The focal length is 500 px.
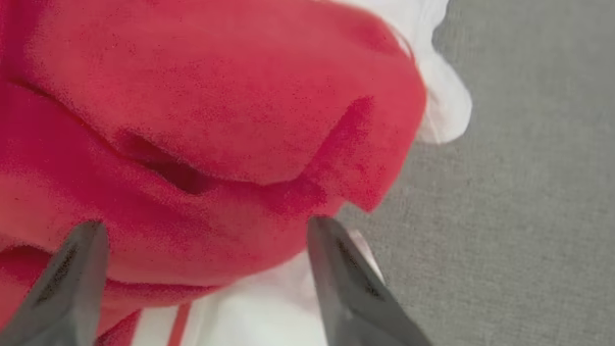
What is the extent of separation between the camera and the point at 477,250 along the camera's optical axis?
0.788 feet

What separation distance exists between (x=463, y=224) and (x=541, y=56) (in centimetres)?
9.5

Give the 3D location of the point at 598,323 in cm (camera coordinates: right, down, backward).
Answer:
(13.0, 6.8, -25.1)

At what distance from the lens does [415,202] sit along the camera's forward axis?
23.6 centimetres

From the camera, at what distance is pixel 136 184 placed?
0.13 meters

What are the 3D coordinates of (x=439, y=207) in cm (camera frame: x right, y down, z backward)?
(5.8, 1.5, -23.8)

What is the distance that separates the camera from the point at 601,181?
261 millimetres

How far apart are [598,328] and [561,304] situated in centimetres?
2.1

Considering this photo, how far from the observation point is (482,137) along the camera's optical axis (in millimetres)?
249

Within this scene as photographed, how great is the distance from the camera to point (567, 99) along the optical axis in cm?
26.4

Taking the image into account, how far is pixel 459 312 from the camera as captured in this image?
0.770 feet

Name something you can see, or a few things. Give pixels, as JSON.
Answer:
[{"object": "garment", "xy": [137, 71]}]

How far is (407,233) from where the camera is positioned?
0.764 feet
